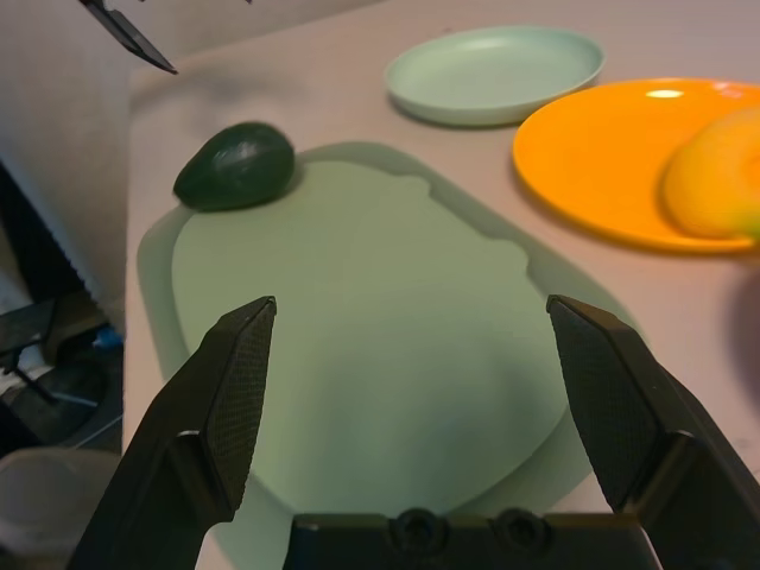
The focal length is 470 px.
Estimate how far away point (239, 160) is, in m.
0.32
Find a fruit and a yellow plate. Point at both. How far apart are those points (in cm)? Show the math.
Fruit: pixel (244, 169), depth ≈ 32.2 cm
Yellow plate: pixel (595, 151), depth ≈ 31.9 cm
Difference across the image ≈ 24.3 cm
Depth difference = 32.2 - 31.9 = 0.3 cm
Distance = √(difference across the image² + depth difference²) = √(24.3² + 0.3²) = 24.3 cm
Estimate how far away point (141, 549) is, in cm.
6.6
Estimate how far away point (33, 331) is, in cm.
105.9
